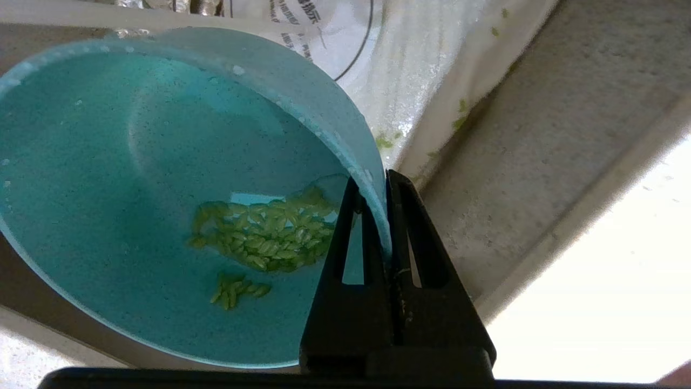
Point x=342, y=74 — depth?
Looks like 34.7 centimeters.
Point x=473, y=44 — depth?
Looks like 31.6 centimeters.
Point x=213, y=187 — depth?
Looks like 17.5 centimeters.
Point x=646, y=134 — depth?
Looks like 15.4 centimeters.
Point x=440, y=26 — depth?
Looks like 31.4 centimeters.
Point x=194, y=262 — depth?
Looks like 17.8 centimeters.
